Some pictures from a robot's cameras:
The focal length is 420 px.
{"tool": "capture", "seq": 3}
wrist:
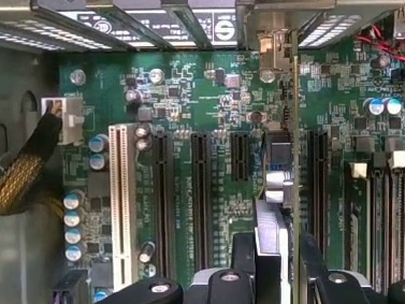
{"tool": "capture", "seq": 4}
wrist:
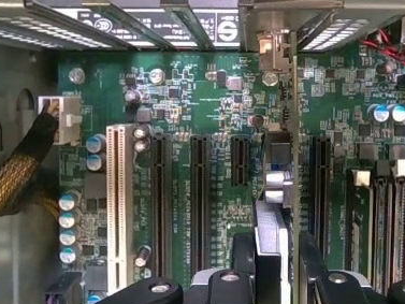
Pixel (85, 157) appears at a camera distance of 22.8 centimetres.
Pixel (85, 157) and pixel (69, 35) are 7.7 centimetres apart.
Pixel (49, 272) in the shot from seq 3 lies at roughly 23.3 centimetres from the camera.
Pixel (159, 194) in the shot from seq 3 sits 22.9 centimetres from the camera.
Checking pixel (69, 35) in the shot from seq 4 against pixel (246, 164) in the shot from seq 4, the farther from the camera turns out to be pixel (246, 164) in the shot from seq 4.
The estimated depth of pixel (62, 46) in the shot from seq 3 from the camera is 19.8 centimetres.
